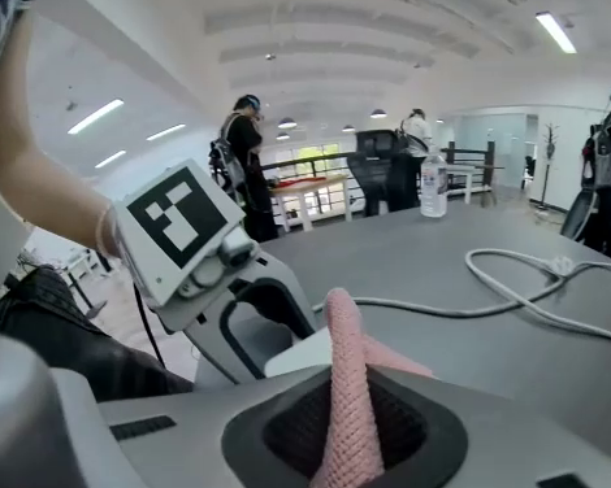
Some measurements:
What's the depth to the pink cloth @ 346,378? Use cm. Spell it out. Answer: seven centimetres
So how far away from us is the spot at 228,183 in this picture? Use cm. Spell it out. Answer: one hundred sixty-eight centimetres
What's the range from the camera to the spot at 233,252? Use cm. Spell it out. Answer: fifteen centimetres
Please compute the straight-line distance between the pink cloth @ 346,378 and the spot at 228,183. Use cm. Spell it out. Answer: one hundred eighty-four centimetres
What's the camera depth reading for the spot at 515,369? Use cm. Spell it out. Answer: nine centimetres
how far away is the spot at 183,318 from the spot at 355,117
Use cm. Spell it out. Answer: five hundred sixty-three centimetres
